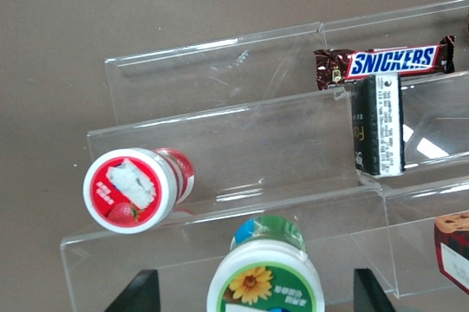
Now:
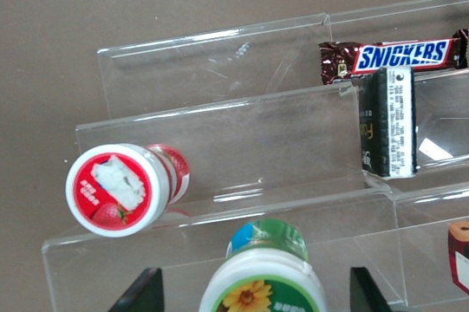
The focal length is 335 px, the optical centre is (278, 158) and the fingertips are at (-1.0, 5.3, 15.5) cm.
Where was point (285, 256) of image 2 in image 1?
[284, 245]
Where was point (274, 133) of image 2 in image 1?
[273, 136]
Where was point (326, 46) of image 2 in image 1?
[321, 53]
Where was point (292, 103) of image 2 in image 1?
[289, 108]
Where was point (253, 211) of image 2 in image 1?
[254, 209]
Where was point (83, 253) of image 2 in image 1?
[98, 249]
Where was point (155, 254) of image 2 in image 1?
[164, 249]
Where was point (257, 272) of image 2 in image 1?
[258, 260]
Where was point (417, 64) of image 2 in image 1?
[406, 69]
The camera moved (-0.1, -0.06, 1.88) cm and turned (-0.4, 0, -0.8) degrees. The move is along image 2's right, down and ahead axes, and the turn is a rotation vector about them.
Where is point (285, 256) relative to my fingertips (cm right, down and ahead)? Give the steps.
In image 1: (284, 245)
Lens distortion: small
With the camera's turn undone = (284, 245) rotated by (0.4, 0, 0.8) degrees = (283, 243)
Disparity in y = 243 - 256 = -13 px
Pixels from centre = 243 - 158 = 85 px
Depth = (focal length * move down - pixels from centre * move ahead) / disparity = (335 * (-0.06) - 85 * 1.88) / (-13) = (-20.1 - 159.8) / (-13) = -179.9 / (-13) = 13.8 cm
Right of the camera = (x - centre x) * depth / focal length = (285 - 278) * 13.8 / 335 = 0.3 cm
Down from the camera = (y - centre y) * depth / focal length = (256 - 158) * 13.8 / 335 = 4.0 cm
From the fingertips = (right, down, depth) - fingertips = (0.3, 4.0, 13.8) - (-1.0, 5.3, 15.5) = (1.3, -1.3, -1.7) cm
Between the fingers? maybe
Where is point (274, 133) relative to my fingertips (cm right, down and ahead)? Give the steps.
In image 1: (273, 136)
Lens distortion: small
With the camera's turn undone = (273, 136) rotated by (0.4, 0, 0.8) degrees = (273, 134)
Disparity in x = 273 - 274 = -1 px, too small to triangulate
Estimated depth: about 32.6 cm
Right of the camera = (x - centre x) * depth / focal length = (274 - 278) * 32.6 / 335 = -0.4 cm
Down from the camera = (y - centre y) * depth / focal length = (133 - 158) * 32.6 / 335 = -2.4 cm
From the fingertips = (right, down, depth) - fingertips = (-0.4, -2.4, 32.6) - (-1.0, 5.3, 15.5) = (0.6, -7.7, 17.1) cm
Between the fingers? no
